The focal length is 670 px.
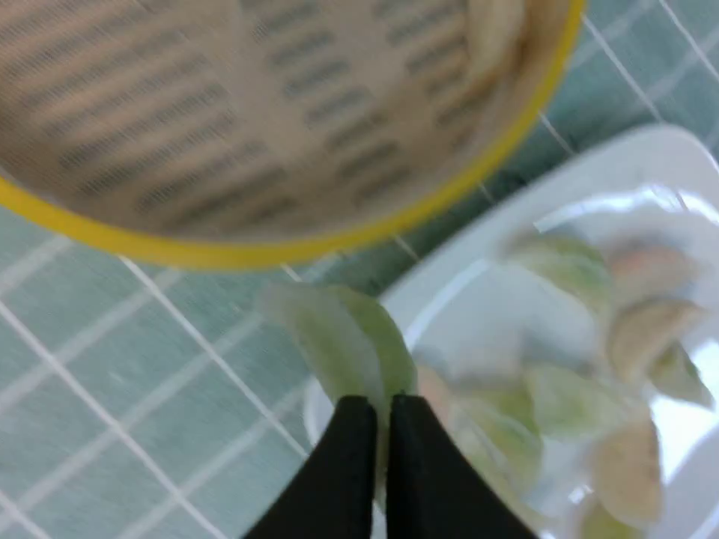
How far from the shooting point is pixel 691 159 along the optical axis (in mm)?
303

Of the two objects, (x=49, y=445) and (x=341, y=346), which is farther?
(x=49, y=445)

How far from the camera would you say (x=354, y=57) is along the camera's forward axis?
0.27m

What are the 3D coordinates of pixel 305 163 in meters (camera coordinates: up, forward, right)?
(0.041, 0.264, -0.021)

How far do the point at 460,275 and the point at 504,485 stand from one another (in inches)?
3.74

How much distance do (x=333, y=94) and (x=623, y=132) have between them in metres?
0.14

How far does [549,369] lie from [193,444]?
15.6cm

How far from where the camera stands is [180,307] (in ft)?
0.93

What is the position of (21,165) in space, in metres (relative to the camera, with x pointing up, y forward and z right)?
(0.036, 0.237, -0.117)

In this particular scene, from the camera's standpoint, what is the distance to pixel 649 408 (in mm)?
318

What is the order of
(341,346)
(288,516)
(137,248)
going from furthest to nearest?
(137,248), (341,346), (288,516)

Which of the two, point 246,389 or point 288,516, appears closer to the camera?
point 288,516

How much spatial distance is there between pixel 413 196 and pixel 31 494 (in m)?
0.19

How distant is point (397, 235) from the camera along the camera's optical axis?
0.947 ft

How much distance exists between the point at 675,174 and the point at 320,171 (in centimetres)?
16.4

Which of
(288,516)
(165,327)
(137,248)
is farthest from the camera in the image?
(165,327)

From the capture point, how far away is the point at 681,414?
0.33 metres

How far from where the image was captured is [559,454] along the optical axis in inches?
12.09

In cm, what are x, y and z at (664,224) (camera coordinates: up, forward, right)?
(2.1, 31.1, 14.0)

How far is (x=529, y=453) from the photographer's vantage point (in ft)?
0.98

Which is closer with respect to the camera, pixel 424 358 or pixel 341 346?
pixel 341 346

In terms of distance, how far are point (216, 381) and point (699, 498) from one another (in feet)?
0.79

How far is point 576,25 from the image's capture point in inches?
10.40
